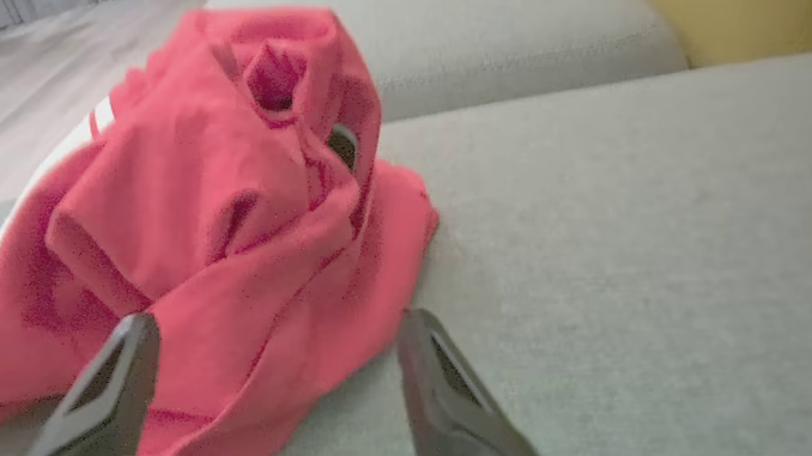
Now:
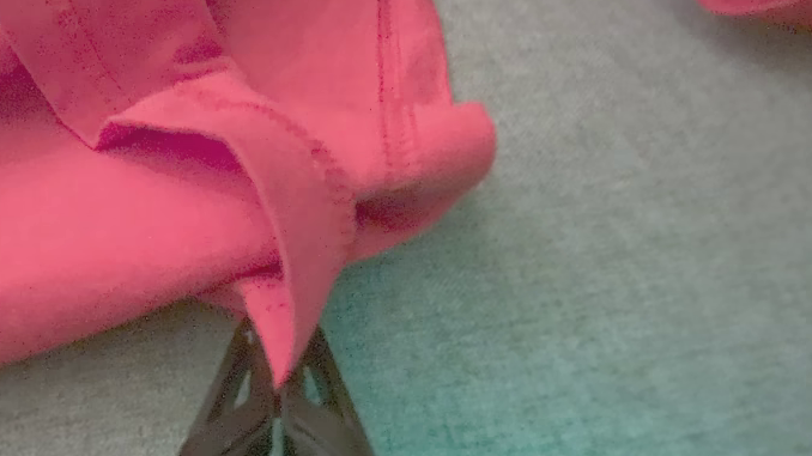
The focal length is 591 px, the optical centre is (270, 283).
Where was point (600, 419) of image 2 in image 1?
out of view
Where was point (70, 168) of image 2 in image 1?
out of view
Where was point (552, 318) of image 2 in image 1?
out of view
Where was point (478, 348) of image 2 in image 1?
out of view
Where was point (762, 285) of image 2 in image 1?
out of view
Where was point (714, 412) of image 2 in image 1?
out of view
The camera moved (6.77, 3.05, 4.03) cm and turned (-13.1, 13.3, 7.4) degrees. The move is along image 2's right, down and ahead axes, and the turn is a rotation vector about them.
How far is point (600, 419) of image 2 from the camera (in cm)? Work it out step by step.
Same point in image 1: out of view, so can't triangulate
Depth ≈ 9.5 cm
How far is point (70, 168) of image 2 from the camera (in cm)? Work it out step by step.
Same point in image 1: out of view, so can't triangulate
Depth ≈ 12.5 cm
